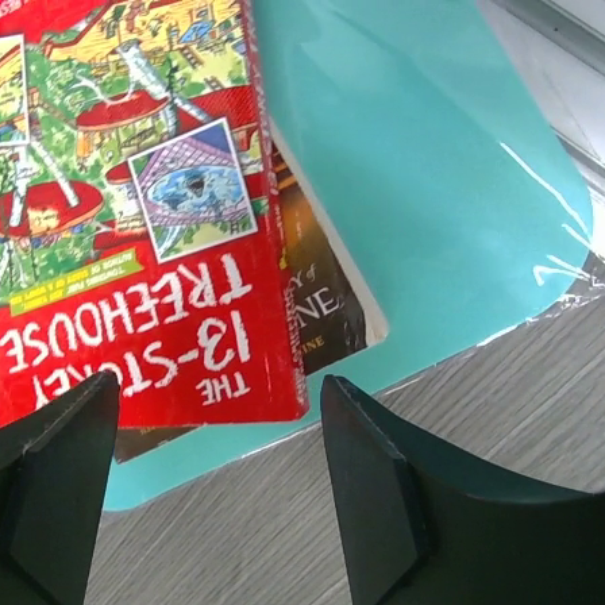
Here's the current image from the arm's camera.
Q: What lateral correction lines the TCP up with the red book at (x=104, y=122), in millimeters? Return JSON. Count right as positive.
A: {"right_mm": -40}
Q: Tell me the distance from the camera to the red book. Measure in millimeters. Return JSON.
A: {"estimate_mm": 183}
